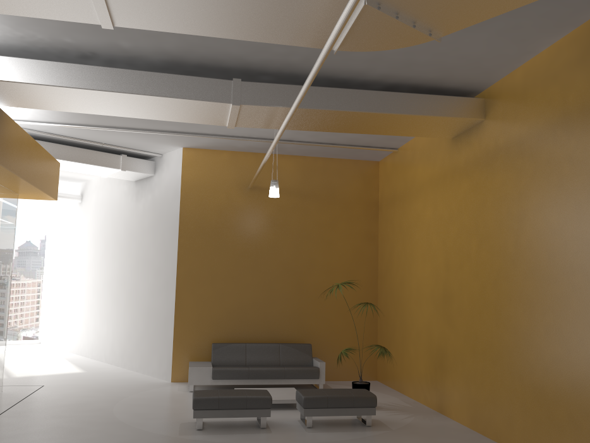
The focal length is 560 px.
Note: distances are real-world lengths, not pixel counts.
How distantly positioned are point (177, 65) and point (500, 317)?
198 inches

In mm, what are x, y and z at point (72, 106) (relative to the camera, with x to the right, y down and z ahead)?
(-2827, -1463, 7203)

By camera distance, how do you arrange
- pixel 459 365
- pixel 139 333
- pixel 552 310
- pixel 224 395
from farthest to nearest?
1. pixel 139 333
2. pixel 459 365
3. pixel 224 395
4. pixel 552 310

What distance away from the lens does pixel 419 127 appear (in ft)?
25.5

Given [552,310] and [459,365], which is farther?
[459,365]

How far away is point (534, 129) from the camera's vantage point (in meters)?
6.31

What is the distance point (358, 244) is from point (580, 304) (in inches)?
246

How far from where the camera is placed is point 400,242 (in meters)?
10.3

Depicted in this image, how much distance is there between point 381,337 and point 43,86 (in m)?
7.53

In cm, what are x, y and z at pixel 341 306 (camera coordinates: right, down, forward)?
(94, 171, 1126)

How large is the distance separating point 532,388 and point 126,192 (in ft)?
31.9

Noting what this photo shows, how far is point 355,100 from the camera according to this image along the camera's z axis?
23.4ft

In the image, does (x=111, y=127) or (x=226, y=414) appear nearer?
(x=226, y=414)

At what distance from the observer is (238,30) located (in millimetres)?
5101

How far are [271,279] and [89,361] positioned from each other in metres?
5.28

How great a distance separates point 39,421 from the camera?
7.32 meters

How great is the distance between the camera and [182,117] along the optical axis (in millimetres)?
7494

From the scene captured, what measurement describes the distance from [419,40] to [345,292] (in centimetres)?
687

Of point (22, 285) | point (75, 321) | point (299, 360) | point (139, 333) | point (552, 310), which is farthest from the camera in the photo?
point (22, 285)

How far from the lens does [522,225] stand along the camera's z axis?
6434mm

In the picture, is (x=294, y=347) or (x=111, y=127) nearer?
(x=111, y=127)

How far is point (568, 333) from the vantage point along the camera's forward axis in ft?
18.2

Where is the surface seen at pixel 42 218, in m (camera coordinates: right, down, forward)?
(-7.59, -0.07, 16.97)
